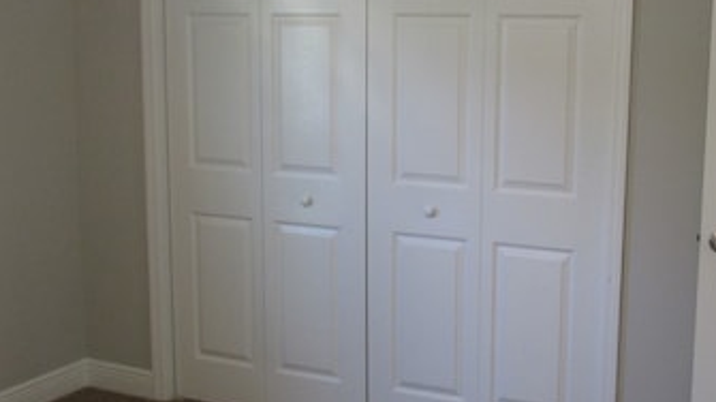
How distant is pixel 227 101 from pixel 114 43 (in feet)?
1.81

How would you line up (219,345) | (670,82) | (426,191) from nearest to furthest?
1. (670,82)
2. (426,191)
3. (219,345)

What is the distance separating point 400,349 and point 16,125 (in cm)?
168

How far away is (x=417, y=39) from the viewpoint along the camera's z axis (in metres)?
2.86

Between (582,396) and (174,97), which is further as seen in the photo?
(174,97)

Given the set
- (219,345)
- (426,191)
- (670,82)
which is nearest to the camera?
(670,82)

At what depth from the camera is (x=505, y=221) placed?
110 inches

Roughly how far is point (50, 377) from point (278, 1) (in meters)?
1.79

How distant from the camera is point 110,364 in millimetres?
3676

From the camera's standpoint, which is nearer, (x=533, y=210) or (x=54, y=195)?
(x=533, y=210)

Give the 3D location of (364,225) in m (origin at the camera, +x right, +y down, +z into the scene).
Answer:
(0.03, 0.09, 3.07)

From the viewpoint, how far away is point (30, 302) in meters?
3.49

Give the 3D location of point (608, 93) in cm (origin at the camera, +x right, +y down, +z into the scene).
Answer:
(80, -34, 256)

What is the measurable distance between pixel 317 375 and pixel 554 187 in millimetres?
1207

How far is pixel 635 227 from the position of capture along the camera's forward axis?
2571mm

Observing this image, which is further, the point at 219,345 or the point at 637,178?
the point at 219,345

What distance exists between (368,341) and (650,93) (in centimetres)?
138

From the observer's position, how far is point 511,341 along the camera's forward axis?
9.37ft

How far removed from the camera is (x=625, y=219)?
258 cm

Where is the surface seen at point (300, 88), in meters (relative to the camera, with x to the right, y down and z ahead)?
(-0.20, -0.41, 3.10)

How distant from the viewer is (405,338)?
306 cm

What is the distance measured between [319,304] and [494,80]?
110 centimetres

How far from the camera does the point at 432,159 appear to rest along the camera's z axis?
114 inches
